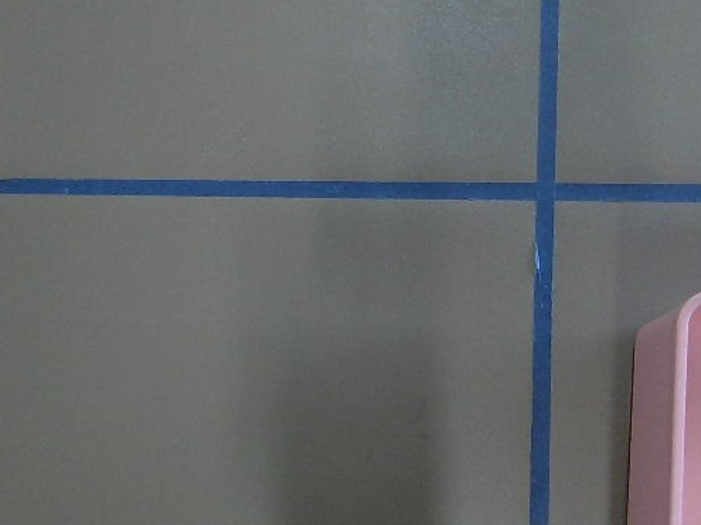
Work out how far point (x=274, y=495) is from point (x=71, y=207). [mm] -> 216 mm
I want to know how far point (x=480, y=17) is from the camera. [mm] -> 383 mm
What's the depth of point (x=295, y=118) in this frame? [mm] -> 397 mm
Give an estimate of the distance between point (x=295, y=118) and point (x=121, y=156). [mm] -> 112 mm
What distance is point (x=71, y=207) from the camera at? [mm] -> 416 mm
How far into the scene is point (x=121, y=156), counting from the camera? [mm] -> 414 mm
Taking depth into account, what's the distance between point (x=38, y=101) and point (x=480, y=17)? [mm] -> 281 mm
